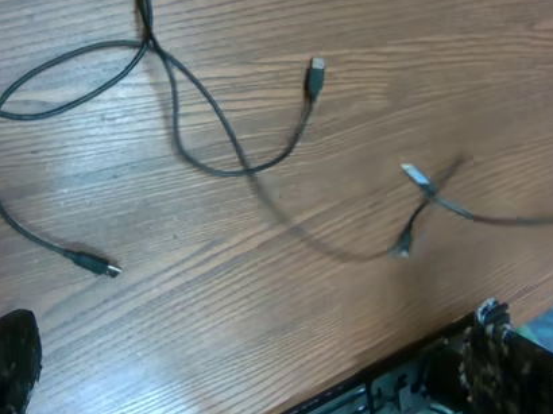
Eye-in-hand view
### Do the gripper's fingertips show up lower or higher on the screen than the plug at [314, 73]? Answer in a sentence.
The gripper's fingertips are lower in the image.

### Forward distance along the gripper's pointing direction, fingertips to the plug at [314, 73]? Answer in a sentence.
The forward distance from the fingertips along the gripper's axis to the plug at [314, 73] is 15.7 in.

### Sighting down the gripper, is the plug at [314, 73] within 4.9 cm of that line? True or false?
False

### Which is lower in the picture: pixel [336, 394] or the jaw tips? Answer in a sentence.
Pixel [336, 394] is lower in the picture.

